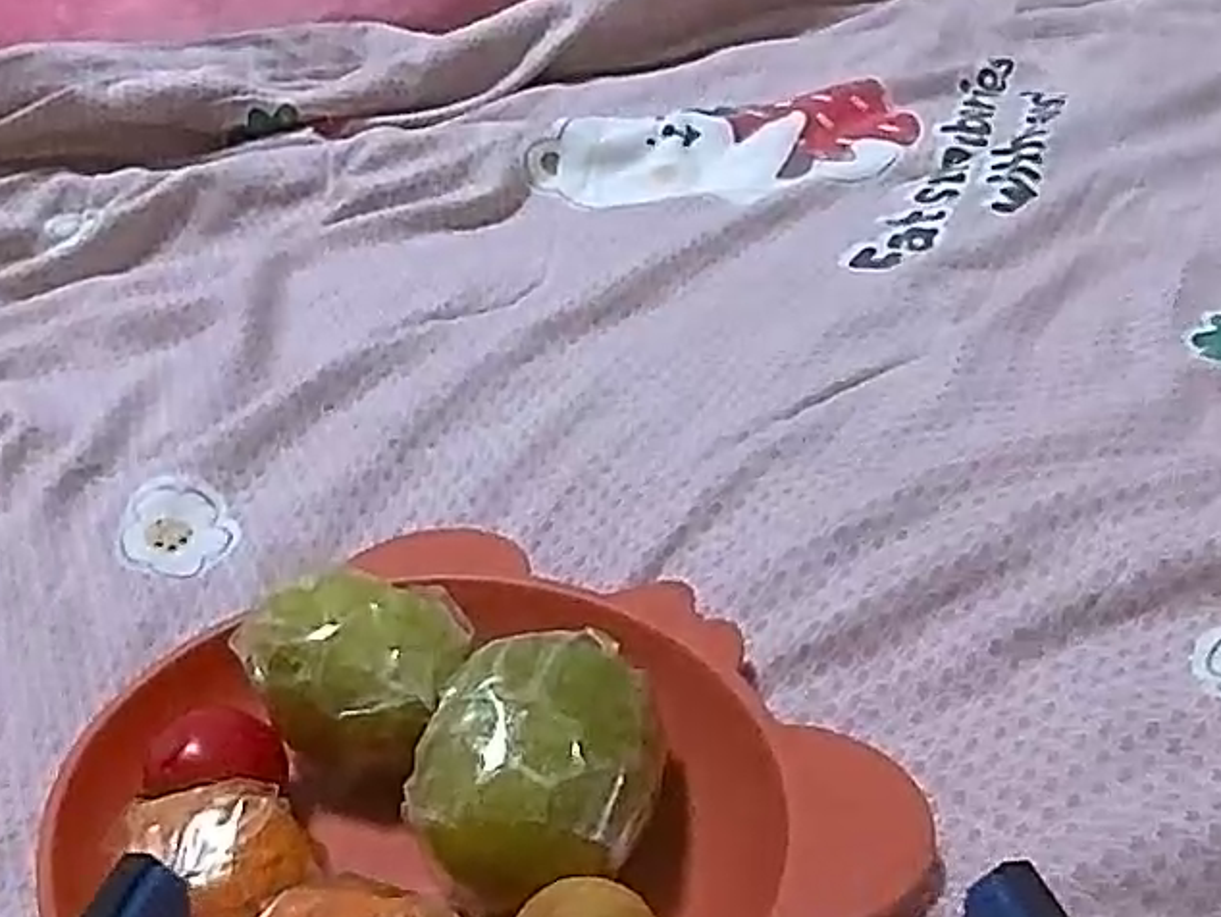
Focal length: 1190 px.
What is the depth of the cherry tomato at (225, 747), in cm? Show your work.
Real size ≈ 2.8 cm
Edge pixels: (146, 752), (281, 744)
Size in the image = sqrt((281 - 146)^2 + (752 - 744)^2) = 135 px
Depth = focal length * real size / size in the image = 1190 * 2.8 / 135 = 24.7 cm
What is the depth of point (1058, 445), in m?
0.266
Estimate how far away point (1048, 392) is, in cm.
28.9
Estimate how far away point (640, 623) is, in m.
0.237
